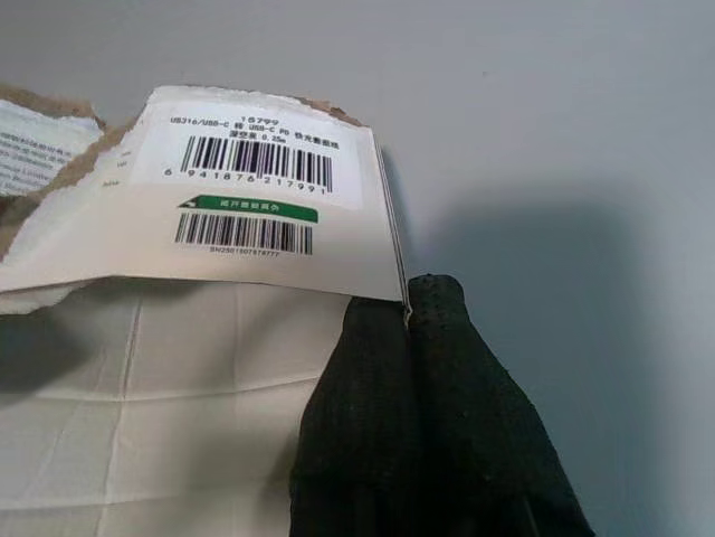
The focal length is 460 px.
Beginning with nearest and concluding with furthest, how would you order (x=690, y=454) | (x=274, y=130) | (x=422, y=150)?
1. (x=690, y=454)
2. (x=274, y=130)
3. (x=422, y=150)

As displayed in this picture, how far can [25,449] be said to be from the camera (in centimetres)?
10.4

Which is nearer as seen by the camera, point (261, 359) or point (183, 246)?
point (183, 246)

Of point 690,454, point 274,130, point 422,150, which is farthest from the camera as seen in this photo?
point 422,150

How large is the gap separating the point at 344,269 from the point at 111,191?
52mm

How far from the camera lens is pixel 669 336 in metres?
0.094

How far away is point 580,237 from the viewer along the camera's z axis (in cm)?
10.9

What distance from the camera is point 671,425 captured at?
3.39 inches

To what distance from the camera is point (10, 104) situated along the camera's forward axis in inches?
4.85

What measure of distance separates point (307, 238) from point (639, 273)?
0.242 ft

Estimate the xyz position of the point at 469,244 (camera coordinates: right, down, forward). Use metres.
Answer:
(0.027, -0.006, 0.115)

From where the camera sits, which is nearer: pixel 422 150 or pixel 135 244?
pixel 135 244

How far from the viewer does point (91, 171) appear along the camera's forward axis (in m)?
0.101

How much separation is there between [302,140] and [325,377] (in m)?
0.061

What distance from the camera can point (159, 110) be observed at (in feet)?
0.346

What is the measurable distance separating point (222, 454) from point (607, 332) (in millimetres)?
87

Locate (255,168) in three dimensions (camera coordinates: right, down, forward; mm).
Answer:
(-23, -21, 98)

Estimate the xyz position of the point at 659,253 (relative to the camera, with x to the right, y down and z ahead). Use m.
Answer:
(0.067, -0.003, 0.102)

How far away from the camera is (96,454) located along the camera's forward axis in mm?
103

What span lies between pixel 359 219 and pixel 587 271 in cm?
5.4

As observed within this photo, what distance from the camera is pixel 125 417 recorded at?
4.21 inches

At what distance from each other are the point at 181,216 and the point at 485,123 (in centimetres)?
8.9
